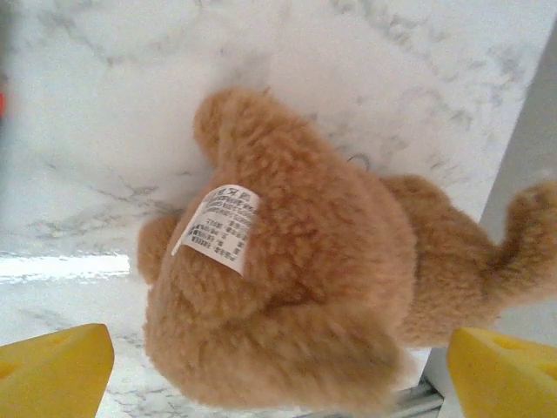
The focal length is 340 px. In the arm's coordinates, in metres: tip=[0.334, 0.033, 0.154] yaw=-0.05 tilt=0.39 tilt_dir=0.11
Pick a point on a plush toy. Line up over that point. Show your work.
Plush toy: pixel (306, 267)
Where the gripper would land: (248, 287)
Offset right in the picture: about 0.022 m
Offset up in the picture: about 0.004 m
Picture right, in the arm's axes = (cos(yaw), sin(yaw)) = (cos(-0.05), sin(-0.05)) = (0.999, -0.050)
Picture up, in the arm's axes = (-sin(yaw), cos(yaw)) = (0.050, 0.999)
Move = offset right * picture right + offset up * picture up = 0.022 * (0.999, -0.050) + 0.004 * (0.050, 0.999) = (0.022, 0.003) m
Target = tip + move = (0.334, 0.033) + (0.022, 0.003) = (0.356, 0.036) m
Distance to move = sqrt(0.022^2 + 0.003^2) = 0.022 m
Lined up before the move (within 0.02 m)? 0.022 >= 0.02, so no
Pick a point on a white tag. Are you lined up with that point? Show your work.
White tag: pixel (218, 230)
Where the gripper would land: (248, 287)
Offset right in the picture: about -0.006 m
Offset up in the picture: about 0.015 m
Picture right, in the arm's axes = (cos(yaw), sin(yaw)) = (cos(-0.05), sin(-0.05)) = (0.999, -0.050)
Picture up, in the arm's axes = (-sin(yaw), cos(yaw)) = (0.050, 0.999)
Move = offset right * picture right + offset up * picture up = -0.006 * (0.999, -0.050) + 0.015 * (0.050, 0.999) = (-0.005, 0.015) m
Target = tip + move = (0.334, 0.033) + (-0.005, 0.015) = (0.329, 0.048) m
Distance to move = sqrt((-0.005)^2 + 0.015^2) = 0.016 m
Lined up (within 0.02 m)? 0.016 < 0.02, so yes
